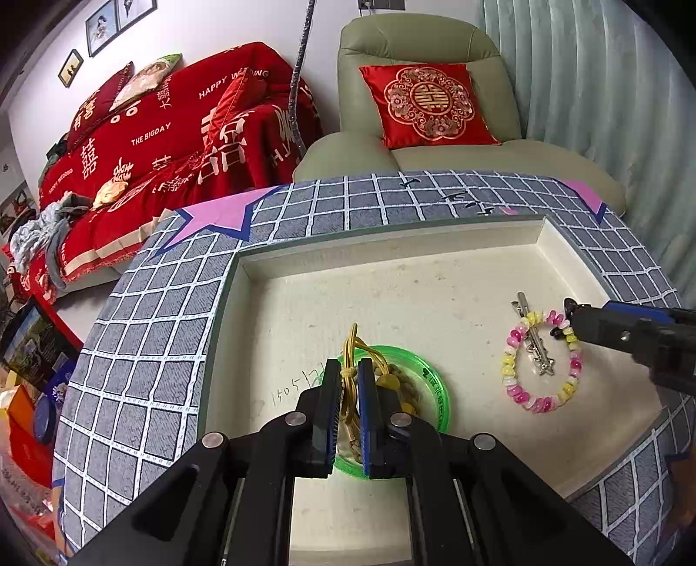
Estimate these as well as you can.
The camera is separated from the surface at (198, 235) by 30.1 centimeters.
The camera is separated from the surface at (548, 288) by 18.8 centimeters.
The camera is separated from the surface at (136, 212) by 73.0 centimeters.
